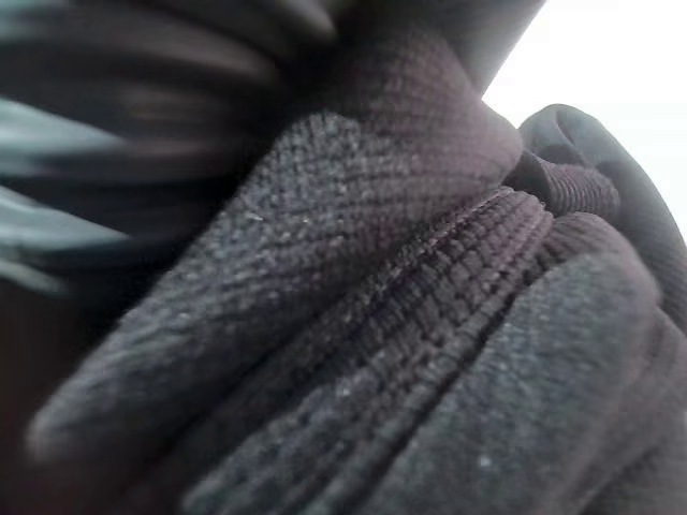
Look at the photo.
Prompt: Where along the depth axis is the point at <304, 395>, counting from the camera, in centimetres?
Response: 6.4 centimetres

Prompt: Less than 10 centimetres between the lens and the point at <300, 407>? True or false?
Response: true

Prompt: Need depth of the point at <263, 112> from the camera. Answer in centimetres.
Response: 5.7 centimetres

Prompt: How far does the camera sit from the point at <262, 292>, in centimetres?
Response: 6.1 centimetres

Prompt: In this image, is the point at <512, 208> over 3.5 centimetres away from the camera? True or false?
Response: true

